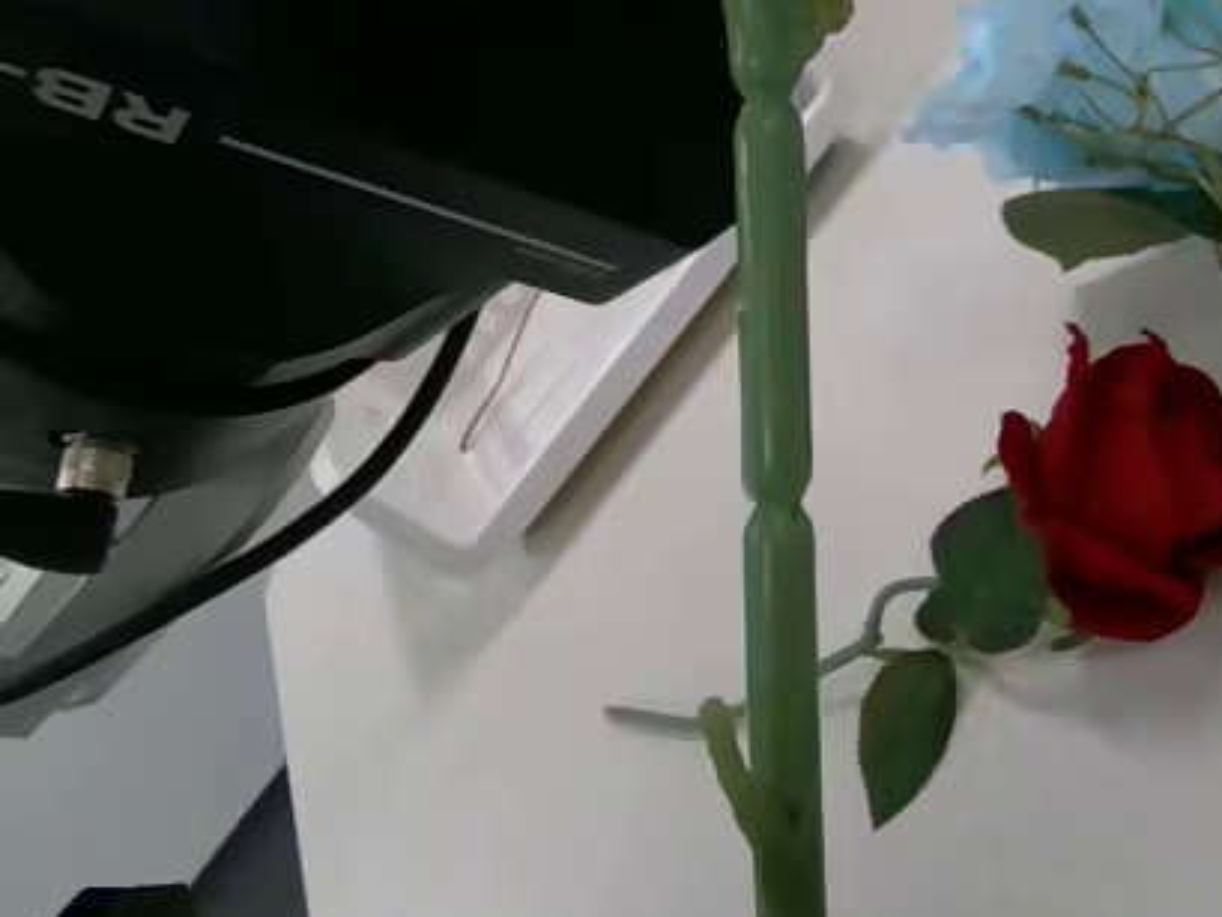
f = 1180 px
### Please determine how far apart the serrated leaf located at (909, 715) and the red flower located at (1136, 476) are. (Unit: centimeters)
13.0

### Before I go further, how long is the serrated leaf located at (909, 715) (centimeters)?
6.0

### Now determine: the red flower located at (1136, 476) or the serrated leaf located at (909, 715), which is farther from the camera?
serrated leaf

